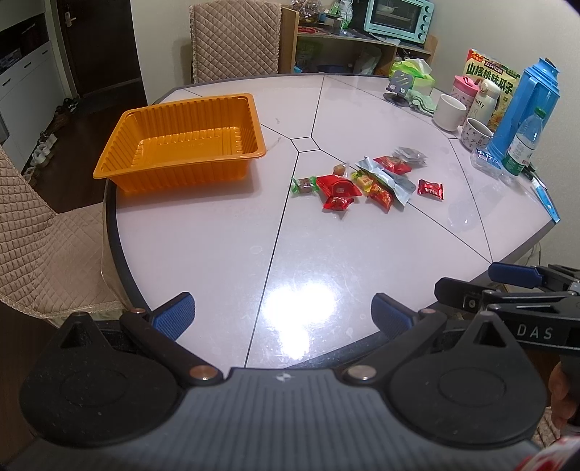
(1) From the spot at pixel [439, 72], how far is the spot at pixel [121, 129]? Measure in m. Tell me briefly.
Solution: The spot at pixel [439, 72] and the spot at pixel [121, 129] are 1.653 m apart.
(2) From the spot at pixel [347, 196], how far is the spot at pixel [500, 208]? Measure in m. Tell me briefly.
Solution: The spot at pixel [347, 196] and the spot at pixel [500, 208] are 0.387 m apart.
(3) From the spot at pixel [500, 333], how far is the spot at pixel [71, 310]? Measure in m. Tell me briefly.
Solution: The spot at pixel [500, 333] and the spot at pixel [71, 310] are 0.864 m apart.
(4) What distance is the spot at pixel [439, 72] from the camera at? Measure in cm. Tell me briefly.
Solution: Relative to the camera, the spot at pixel [439, 72] sits at a depth of 121.7 cm.
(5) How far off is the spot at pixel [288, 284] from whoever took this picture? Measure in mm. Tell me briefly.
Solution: The estimated depth of the spot at pixel [288, 284] from the camera is 337 mm.
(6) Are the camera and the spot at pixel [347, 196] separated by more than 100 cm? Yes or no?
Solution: no
